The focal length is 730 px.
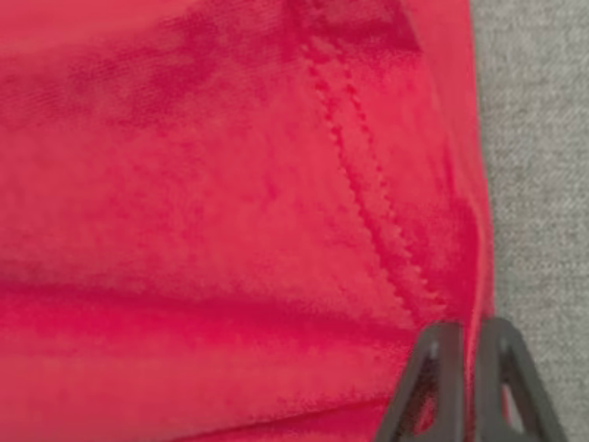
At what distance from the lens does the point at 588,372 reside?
0.117 m

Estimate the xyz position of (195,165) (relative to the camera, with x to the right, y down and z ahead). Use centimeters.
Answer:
(-1.8, -1.0, 14.3)

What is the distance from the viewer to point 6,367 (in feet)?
0.472

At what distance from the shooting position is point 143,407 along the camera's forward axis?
0.133 meters

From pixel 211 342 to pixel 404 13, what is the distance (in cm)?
7.1

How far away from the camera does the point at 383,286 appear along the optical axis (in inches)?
5.04

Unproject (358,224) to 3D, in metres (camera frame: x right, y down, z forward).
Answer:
(0.012, 0.001, 0.132)

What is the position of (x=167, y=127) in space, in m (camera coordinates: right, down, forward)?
(-0.023, -0.017, 0.145)

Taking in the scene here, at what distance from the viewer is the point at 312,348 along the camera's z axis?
0.129 meters

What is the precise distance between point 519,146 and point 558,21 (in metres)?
0.027

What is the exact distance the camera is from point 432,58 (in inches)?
5.40

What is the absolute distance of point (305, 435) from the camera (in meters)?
0.126

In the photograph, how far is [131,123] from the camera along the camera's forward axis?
144 mm

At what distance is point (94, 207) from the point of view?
0.473 feet
